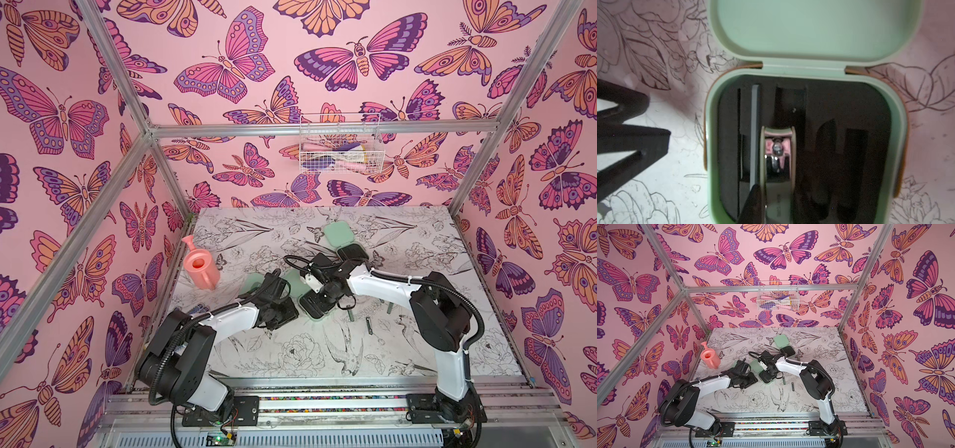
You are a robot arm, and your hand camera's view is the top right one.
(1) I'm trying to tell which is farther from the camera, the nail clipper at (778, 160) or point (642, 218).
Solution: Between the nail clipper at (778, 160) and point (642, 218), the object deeper in the scene is point (642, 218).
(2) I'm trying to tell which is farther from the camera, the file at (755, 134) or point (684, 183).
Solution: Between the file at (755, 134) and point (684, 183), the object deeper in the scene is point (684, 183).
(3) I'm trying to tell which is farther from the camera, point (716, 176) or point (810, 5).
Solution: Between point (716, 176) and point (810, 5), the object deeper in the scene is point (716, 176).
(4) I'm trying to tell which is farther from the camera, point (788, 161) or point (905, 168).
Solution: Between point (788, 161) and point (905, 168), the object deeper in the scene is point (905, 168).
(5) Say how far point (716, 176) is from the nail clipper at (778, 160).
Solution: The segment joining point (716, 176) and the nail clipper at (778, 160) has a length of 5.1 centimeters.
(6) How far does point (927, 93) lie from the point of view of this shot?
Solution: The scene depth at point (927, 93) is 9.6 centimeters.
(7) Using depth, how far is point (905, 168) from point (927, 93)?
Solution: From point (905, 168) to point (927, 93) it is 4.6 centimeters.
